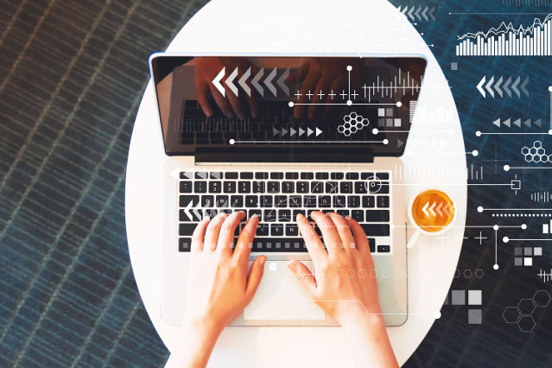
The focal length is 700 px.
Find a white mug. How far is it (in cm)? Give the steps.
Position in the image: (430, 212)
Edges: (406, 246), (447, 194)
Apparent size = √((447 - 406)² + (246 - 194)²) = 66 px
True size ≈ 8.3 cm
Distance = focal length × true size / apparent size = 700 × 8.3 / 66 = 88.0 cm
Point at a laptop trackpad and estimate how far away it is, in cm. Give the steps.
Position in the image: (282, 296)
Edges: (256, 290), (325, 313)
Apparent size = √((325 - 256)² + (313 - 290)²) = 73 px
True size ≈ 9.1 cm
Distance = focal length × true size / apparent size = 700 × 9.1 / 73 = 87.3 cm
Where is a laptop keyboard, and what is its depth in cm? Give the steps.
Position in the image: (287, 204)
Edges: (178, 199), (390, 206)
Apparent size = √((390 - 178)² + (206 - 199)²) = 212 px
True size ≈ 27.1 cm
Distance = focal length × true size / apparent size = 700 × 27.1 / 212 = 89.5 cm
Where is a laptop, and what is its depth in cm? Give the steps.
Position in the image: (287, 165)
Edges: (165, 152), (401, 170)
Apparent size = √((401 - 165)² + (170 - 152)²) = 237 px
True size ≈ 30.0 cm
Distance = focal length × true size / apparent size = 700 × 30.0 / 237 = 88.6 cm
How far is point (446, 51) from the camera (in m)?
1.17
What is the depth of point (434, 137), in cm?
90.3
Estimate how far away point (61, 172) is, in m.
1.18
